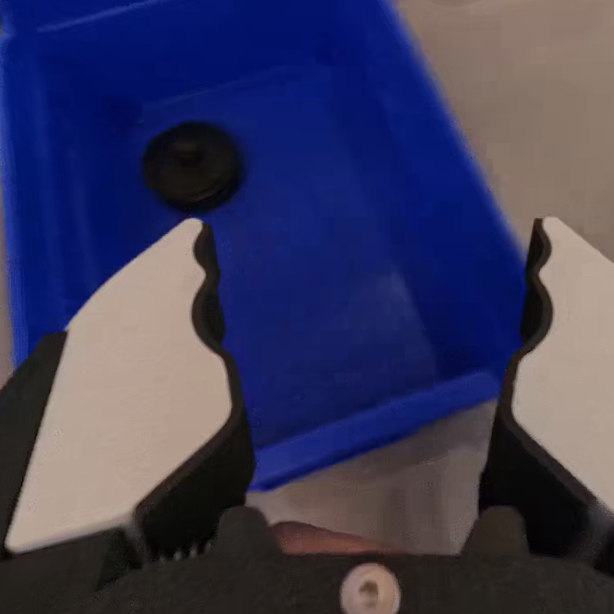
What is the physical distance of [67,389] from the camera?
0.276 ft

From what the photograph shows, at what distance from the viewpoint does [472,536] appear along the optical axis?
2.30 inches

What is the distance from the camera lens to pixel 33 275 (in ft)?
0.801

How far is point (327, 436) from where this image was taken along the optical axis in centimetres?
24.4

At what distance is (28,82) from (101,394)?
281 mm

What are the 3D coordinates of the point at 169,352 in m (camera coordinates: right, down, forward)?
(-0.022, 0.007, 0.088)

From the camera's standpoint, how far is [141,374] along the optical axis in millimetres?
85

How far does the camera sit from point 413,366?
0.294 m

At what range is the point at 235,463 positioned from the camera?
77 mm

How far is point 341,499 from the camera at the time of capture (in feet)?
0.929

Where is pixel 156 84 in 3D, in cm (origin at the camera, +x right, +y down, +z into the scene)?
(-10.5, -16.3, 36.0)

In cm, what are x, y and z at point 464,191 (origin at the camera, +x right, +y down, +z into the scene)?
(7.8, -5.7, 22.7)

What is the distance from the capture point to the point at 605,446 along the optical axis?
0.064 metres
